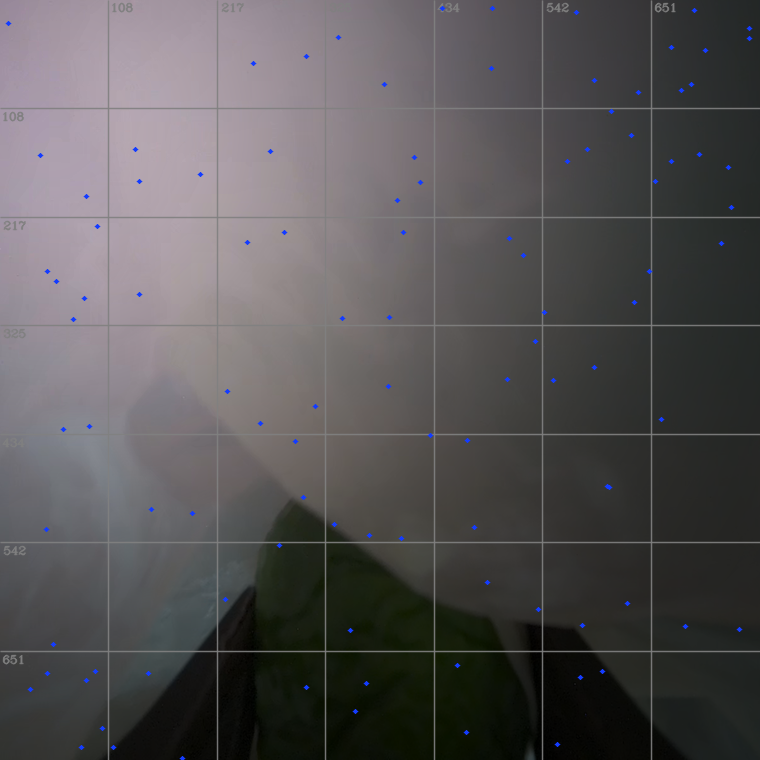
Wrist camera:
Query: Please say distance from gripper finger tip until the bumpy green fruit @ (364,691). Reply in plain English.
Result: Roughly 1 inch.
